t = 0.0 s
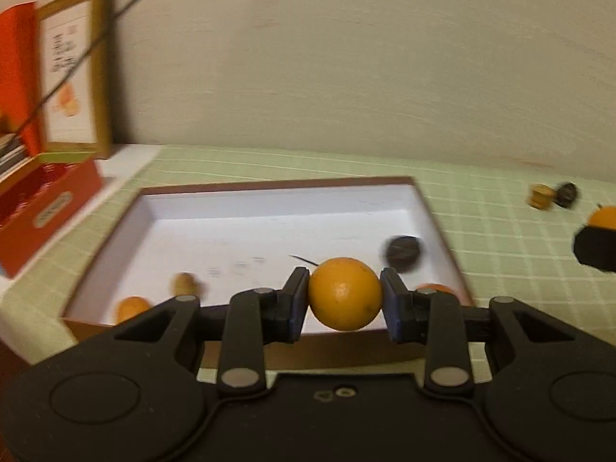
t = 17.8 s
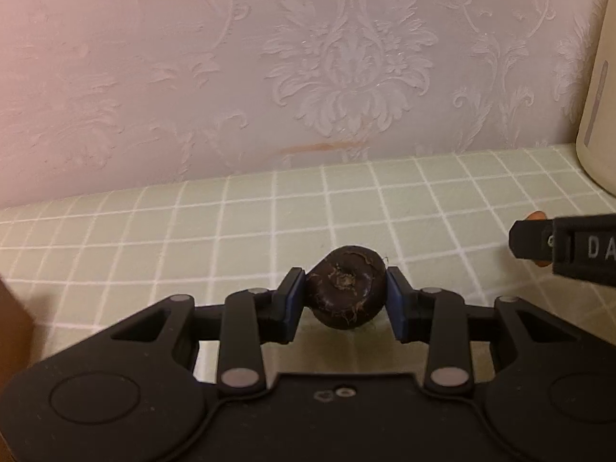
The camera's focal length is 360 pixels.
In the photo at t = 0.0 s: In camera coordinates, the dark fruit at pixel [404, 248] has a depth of thirty-three centimetres.
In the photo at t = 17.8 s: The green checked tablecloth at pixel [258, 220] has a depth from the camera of twenty-three centimetres.
